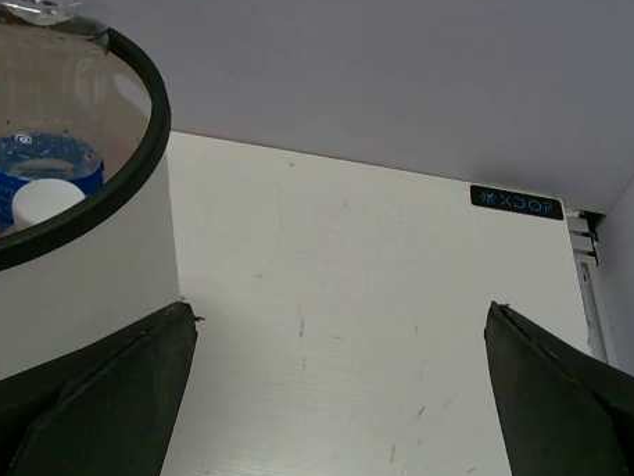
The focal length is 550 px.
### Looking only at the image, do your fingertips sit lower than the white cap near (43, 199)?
yes

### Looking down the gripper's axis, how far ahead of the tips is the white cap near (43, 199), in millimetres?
97

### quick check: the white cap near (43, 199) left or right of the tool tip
left

